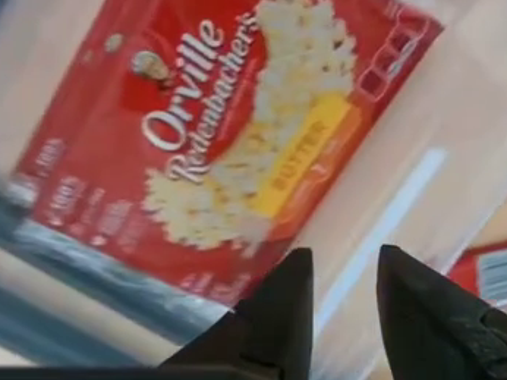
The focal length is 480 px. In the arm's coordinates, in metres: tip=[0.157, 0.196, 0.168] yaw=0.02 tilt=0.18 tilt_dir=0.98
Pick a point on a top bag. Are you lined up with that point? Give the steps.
Top bag: at (224, 115)
Where the gripper would land: (308, 204)
Gap right in the picture: about -0.029 m
Gap up in the picture: about 0.034 m
Picture right, in the arm's axes = (cos(yaw), sin(yaw)) = (cos(0.02), sin(0.02)) = (1.000, 0.020)
Picture up, in the arm's axes = (-sin(yaw), cos(yaw)) = (-0.020, 1.000)
Move = gap right * picture right + gap up * picture up = -0.029 * (1.000, 0.020) + 0.034 * (-0.020, 1.000) = (-0.030, 0.033) m
Target = tip + move = (0.157, 0.196) + (-0.030, 0.033) = (0.127, 0.229) m
Length of the move = sqrt((-0.030)^2 + 0.033^2) = 0.045 m
Lined up (within 0.02 m)? 0.045 >= 0.02, so no
